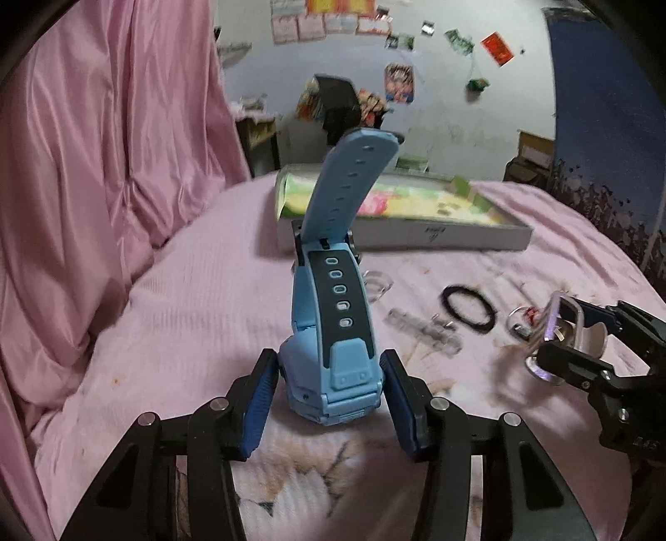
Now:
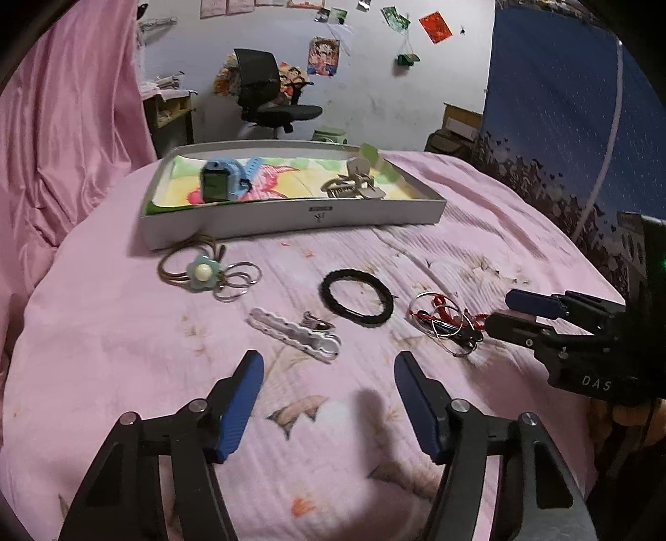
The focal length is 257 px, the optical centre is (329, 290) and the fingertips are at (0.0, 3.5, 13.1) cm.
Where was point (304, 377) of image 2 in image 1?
[438, 364]
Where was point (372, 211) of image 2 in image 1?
[473, 235]
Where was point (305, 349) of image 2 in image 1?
[434, 344]
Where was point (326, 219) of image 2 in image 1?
[437, 241]
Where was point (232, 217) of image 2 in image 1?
[363, 231]
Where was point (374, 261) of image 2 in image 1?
[479, 280]
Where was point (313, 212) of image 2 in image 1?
[428, 233]
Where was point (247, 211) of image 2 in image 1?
[376, 226]
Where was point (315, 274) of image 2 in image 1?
[434, 287]
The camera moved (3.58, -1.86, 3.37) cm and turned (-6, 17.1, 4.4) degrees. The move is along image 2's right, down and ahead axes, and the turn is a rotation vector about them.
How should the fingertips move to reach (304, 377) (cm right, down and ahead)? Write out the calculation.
Same point in image 1: (438, 364)
Lens distortion: too large to triangulate
Estimated depth ~ 12.6 cm
Right of the camera ~ -1.2 cm
Down from the camera ~ 4.5 cm
From the fingertips = (right, down, depth) - fingertips = (-1.2, 4.5, 12.6) - (0.0, 3.5, 13.1) = (-1.2, 1.0, -0.5) cm
Is that point where the fingertips would close? yes
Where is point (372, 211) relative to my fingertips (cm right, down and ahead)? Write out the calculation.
Same point in image 1: (473, 235)
Lens distortion: too large to triangulate
Estimated depth ~ 25.2 cm
Right of the camera ~ 4.5 cm
Down from the camera ~ -8.1 cm
From the fingertips = (right, down, depth) - fingertips = (4.5, -8.1, 25.2) - (0.0, 3.5, 13.1) = (4.5, -11.6, 12.1) cm
Is that point where the fingertips would close? no
